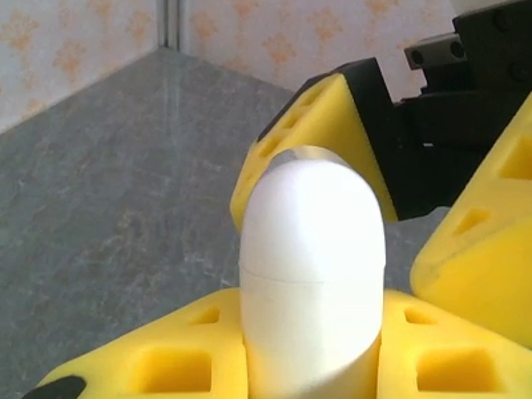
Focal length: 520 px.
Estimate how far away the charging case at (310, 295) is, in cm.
7.3
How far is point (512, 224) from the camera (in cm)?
7.8
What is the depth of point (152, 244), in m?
0.509
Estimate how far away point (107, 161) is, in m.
0.602
